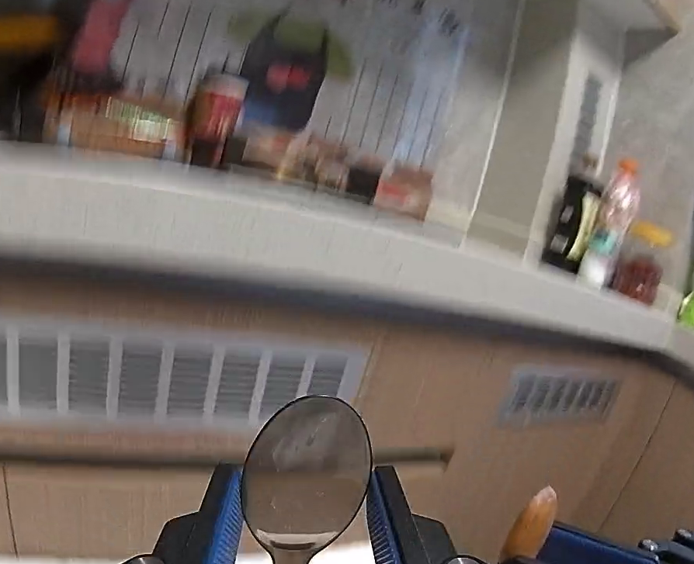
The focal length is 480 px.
Query: In three-dimensional space, how far apart are the metal spoon located at <307, 471> and the point at <380, 202> in inches?
Result: Close to 35.9 inches.
Query: Can you tell how much farther the camera is from the point at <185, 258> than from the metal spoon located at <307, 471> in inches?
Result: 6.6 inches behind.
Query: need distance the point at <407, 392> to the point at <459, 255>
Report lengths in inches.
Result: Around 5.4 inches.
Query: Depth reading at the point at <665, 502> in inches?
Result: Close to 23.1 inches.
Query: closer one? the point at <459, 255> / the point at <380, 202>
Result: The point at <459, 255> is closer to the camera.
Query: The point at <685, 378> — depth in inches?
Result: 24.1 inches from the camera.
Query: Where along the depth axis is the point at <268, 136>, counting from the camera in inches?
Result: Close to 34.0 inches.
